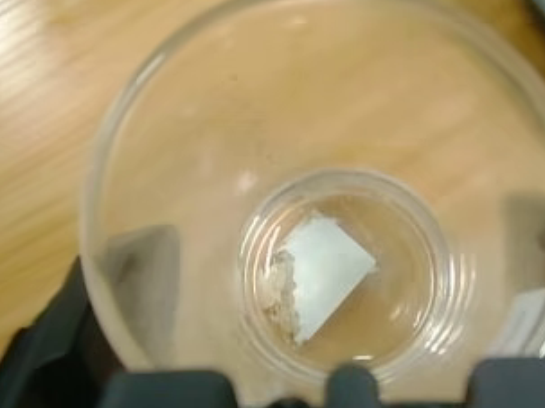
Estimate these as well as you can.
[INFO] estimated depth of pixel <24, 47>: 192 millimetres.
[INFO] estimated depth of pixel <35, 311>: 168 millimetres.
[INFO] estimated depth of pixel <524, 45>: 164 millimetres.
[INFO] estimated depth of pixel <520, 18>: 167 millimetres.
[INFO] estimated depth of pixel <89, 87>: 185 millimetres.
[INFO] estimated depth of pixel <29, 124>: 184 millimetres.
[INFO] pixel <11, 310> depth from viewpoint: 169 millimetres.
